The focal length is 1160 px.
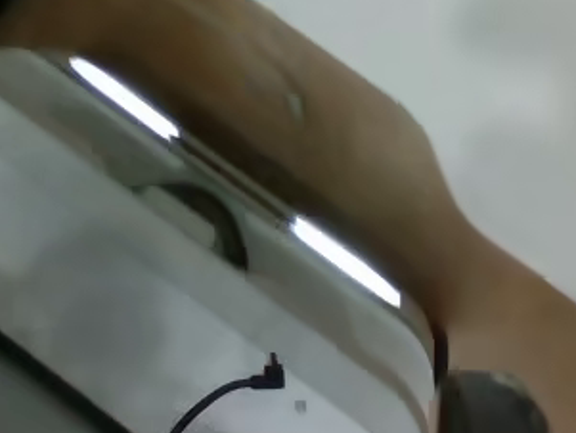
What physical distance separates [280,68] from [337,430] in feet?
1.945

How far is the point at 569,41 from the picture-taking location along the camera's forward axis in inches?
18.82

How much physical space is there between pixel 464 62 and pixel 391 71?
0.030m

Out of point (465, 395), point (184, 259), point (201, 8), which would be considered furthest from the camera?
point (201, 8)

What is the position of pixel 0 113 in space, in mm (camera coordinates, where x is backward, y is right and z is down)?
(-827, -208, -74)

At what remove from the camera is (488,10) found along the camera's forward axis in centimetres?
48.1

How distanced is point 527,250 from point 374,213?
2.768 ft

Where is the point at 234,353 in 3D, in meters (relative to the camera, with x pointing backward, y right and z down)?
(-0.831, -0.038, 0.097)

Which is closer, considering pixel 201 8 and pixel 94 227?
pixel 94 227

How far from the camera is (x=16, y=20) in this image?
1370 mm

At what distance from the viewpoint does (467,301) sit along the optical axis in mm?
1347

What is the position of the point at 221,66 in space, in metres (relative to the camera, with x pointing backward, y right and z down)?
(-1.340, -0.077, -0.174)

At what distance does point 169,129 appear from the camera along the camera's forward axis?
44.26 inches

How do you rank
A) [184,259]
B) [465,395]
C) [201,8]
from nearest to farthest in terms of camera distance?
[465,395], [184,259], [201,8]

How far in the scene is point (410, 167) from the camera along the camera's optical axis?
1.322 m

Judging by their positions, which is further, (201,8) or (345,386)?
(201,8)

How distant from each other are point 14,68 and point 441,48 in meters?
0.588

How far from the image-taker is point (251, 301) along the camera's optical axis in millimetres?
820

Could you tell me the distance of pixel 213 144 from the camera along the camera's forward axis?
1359mm

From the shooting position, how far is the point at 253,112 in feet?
4.410

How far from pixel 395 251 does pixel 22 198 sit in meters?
0.606

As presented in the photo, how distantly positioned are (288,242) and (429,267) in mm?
362

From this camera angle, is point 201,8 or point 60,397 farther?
point 201,8
